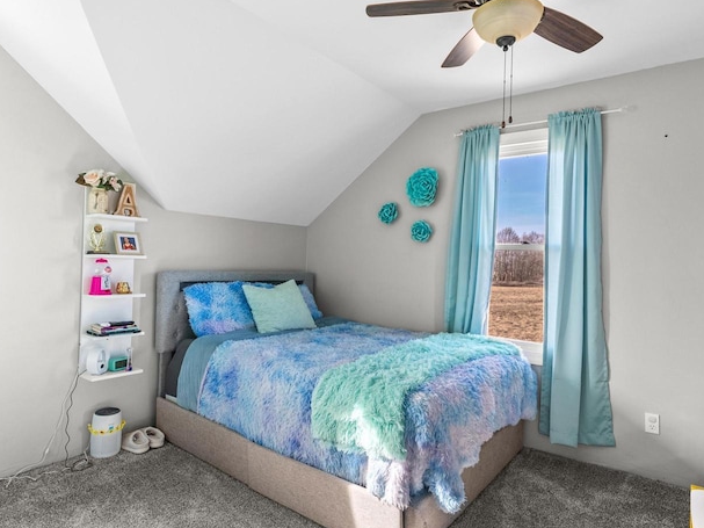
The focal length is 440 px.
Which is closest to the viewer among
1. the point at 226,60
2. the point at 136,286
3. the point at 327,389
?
the point at 327,389

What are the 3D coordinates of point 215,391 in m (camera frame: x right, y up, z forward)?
(-0.79, -0.74, 2.51)

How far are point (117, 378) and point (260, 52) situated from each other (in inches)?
87.3

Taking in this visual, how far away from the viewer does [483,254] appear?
3.11 m

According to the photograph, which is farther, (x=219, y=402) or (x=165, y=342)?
(x=165, y=342)

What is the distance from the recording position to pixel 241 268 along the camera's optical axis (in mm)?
3622

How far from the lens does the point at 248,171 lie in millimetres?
3219

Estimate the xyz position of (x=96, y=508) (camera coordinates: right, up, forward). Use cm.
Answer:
(-122, -117, 208)

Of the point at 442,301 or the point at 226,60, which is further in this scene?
the point at 442,301

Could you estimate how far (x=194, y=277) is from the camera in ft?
10.4

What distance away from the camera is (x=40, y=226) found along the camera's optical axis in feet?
8.07

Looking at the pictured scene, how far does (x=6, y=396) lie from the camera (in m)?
2.35

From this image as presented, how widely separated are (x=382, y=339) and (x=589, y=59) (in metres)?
2.09

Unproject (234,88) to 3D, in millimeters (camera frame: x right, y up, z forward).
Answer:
(-679, 1017, 2536)

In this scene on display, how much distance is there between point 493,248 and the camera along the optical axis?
310 centimetres

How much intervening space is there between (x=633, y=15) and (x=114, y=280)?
3212 mm

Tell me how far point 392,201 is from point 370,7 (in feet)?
7.07

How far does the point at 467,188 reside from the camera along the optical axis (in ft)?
10.5

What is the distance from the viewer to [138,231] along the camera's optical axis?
2.92 meters

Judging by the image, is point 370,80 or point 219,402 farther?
point 370,80

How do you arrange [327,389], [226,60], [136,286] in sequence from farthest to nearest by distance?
[136,286] → [226,60] → [327,389]

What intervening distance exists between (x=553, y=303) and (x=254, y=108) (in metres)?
2.28

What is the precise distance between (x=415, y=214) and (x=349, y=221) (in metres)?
0.69
